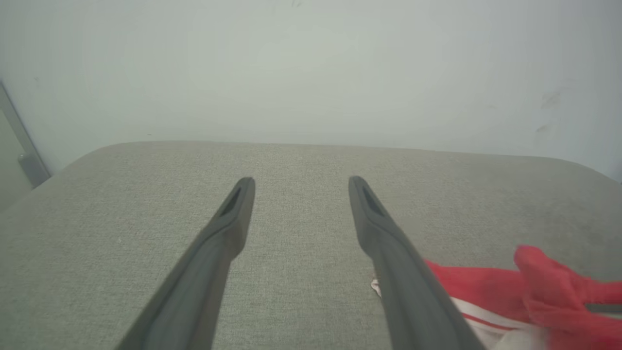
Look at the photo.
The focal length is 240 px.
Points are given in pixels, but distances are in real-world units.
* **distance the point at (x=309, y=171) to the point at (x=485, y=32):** 0.546 metres
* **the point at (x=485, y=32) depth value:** 0.542 metres
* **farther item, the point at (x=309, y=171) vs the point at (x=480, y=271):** the point at (x=309, y=171)
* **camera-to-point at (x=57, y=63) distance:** 0.531 metres
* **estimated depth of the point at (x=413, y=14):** 0.515 metres
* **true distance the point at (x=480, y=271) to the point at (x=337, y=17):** 0.523 metres
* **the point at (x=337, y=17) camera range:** 0.511 metres
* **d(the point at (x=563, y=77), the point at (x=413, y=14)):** 0.473 metres
